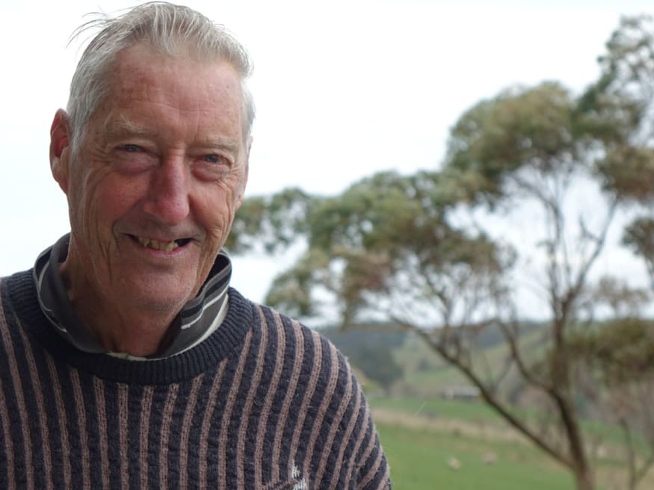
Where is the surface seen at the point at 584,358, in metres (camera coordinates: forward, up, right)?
(10.29, -1.24, 2.80)

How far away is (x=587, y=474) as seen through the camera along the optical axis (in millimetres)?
10267

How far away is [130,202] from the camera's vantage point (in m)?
1.08

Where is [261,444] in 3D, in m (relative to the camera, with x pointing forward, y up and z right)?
(1.28, -0.27, -0.09)

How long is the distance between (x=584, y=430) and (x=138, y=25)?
33.5 ft

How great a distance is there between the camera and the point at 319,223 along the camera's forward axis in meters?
9.23

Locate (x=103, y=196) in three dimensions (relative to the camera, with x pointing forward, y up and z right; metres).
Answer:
(1.09, 0.06, -0.26)

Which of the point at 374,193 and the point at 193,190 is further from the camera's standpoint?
the point at 374,193

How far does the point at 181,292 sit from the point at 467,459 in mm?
10026

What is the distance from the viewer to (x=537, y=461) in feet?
36.0

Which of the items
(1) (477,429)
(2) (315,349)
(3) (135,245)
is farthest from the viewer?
(1) (477,429)

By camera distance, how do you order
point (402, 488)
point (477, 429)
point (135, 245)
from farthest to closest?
point (477, 429) → point (402, 488) → point (135, 245)

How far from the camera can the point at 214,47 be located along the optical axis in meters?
1.11

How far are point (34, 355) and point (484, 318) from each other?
8535 millimetres

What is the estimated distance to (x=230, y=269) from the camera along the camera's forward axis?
127cm

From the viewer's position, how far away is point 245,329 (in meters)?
1.33

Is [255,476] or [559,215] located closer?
[255,476]

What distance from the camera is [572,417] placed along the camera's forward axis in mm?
10110

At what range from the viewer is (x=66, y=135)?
116 centimetres

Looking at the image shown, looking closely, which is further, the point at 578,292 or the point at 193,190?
the point at 578,292

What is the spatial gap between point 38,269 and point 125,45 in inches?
13.6

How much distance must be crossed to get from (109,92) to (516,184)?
9124 mm

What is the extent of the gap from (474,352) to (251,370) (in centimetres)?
879
